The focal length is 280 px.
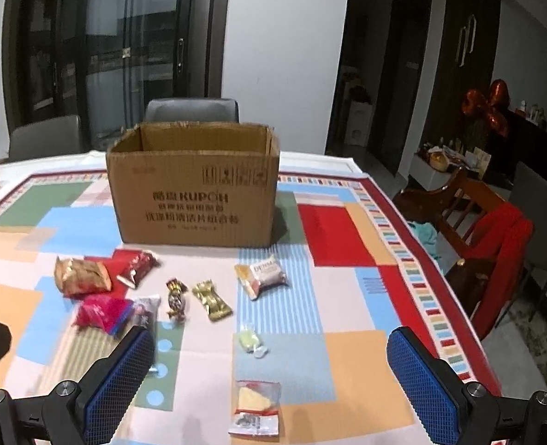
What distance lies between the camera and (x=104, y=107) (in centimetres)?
143.7

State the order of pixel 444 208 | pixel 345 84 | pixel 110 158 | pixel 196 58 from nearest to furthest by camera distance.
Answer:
pixel 110 158, pixel 444 208, pixel 196 58, pixel 345 84

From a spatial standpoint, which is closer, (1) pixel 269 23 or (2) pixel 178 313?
(2) pixel 178 313

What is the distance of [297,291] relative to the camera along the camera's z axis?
0.358 meters

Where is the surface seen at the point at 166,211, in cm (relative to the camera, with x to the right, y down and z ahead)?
(-14.6, -1.7, 37.2)

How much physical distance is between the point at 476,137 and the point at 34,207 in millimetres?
3054

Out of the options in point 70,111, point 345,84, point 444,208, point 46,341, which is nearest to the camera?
point 46,341

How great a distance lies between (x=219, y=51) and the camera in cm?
124.7

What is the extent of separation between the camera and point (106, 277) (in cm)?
32.8

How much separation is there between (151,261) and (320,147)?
136.2cm

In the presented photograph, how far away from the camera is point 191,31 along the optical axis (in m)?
1.242

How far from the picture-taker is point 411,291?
37.1 cm

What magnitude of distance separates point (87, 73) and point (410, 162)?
273.3cm

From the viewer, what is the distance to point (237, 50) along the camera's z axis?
1.241 meters

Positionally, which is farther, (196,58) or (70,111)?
(70,111)

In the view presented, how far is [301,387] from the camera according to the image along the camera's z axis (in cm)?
24.5

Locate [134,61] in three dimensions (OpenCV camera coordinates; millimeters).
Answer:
(-782, -936, 1301)

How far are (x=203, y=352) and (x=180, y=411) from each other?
72 mm

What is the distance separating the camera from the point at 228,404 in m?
0.223

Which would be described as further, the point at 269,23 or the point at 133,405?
the point at 269,23

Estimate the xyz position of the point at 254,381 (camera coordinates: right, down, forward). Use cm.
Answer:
(-1.9, 15.4, 24.8)

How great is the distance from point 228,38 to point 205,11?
245mm

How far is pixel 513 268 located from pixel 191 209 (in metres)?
0.706
